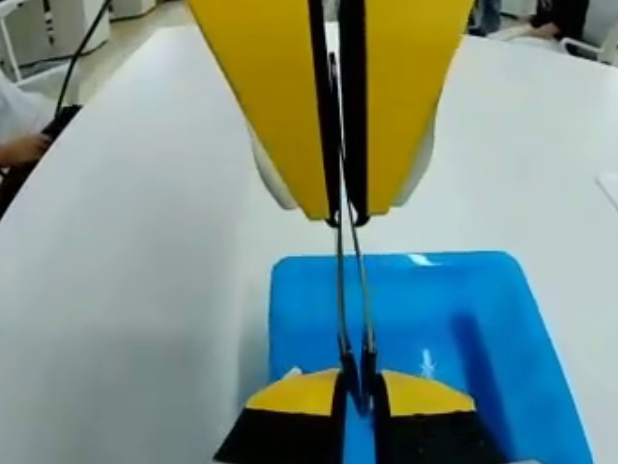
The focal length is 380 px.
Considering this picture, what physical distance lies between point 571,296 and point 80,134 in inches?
18.64

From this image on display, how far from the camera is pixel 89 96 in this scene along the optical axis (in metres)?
2.08

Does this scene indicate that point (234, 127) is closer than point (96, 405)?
No

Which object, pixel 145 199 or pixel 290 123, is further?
pixel 145 199

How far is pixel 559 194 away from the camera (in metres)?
0.29

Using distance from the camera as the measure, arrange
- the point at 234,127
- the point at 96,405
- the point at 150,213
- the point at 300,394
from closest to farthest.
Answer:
the point at 300,394 → the point at 96,405 → the point at 150,213 → the point at 234,127

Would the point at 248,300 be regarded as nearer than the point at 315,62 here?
No

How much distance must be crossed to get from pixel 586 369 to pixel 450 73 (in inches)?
16.73

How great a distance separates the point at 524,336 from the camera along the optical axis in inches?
6.04

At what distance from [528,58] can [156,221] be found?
0.66 m

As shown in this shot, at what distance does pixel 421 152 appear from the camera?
0.06 meters

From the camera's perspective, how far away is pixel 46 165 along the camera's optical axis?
0.31 metres

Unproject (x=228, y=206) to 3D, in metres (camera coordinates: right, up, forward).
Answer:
(-0.059, 0.018, 0.277)

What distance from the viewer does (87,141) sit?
0.34 meters

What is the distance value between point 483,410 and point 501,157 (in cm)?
24.8

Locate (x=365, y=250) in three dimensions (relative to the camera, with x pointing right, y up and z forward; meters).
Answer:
(0.037, -0.012, 0.249)

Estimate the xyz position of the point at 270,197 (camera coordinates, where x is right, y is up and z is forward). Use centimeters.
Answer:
(-2.9, 2.5, 28.4)

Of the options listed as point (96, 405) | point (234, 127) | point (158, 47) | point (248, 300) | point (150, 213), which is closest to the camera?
point (96, 405)

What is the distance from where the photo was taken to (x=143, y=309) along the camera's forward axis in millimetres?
214

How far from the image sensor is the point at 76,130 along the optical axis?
356 millimetres

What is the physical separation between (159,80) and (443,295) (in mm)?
425

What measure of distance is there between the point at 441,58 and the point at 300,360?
169mm

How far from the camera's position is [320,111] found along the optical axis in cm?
6.0
